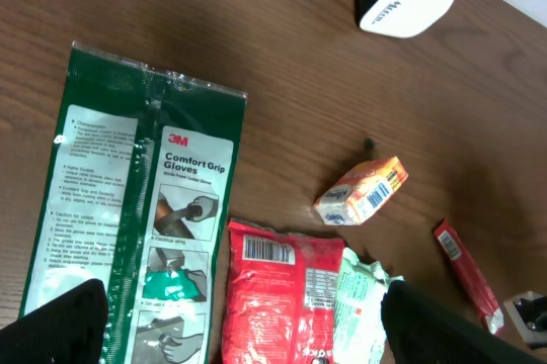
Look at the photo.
[request] The green glove pack at x=146, y=138 is not as close as the red stick packet at x=464, y=266 to which side edge of the photo, left or right?
[reply] Right.
[request] If you stuck a marker halfway between the red stick packet at x=464, y=266 and the green glove pack at x=146, y=138, which side of the marker would the red stick packet at x=464, y=266 be on, right or left?
[reply] Right.
[request] In a left-right flipped copy of this image, is the white barcode scanner at x=394, y=18 to the left or right of the gripper?
[reply] Left.
